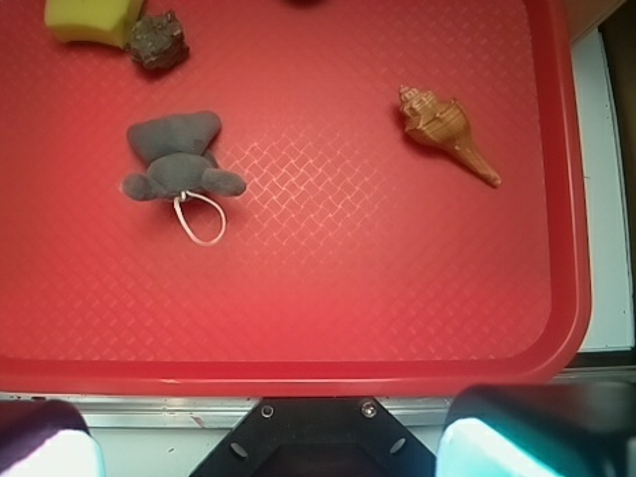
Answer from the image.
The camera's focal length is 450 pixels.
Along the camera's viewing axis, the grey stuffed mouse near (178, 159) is 26.7 cm out.
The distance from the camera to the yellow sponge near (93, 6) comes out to 28.6 cm.
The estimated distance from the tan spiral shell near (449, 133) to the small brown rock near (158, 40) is 20.0 cm.
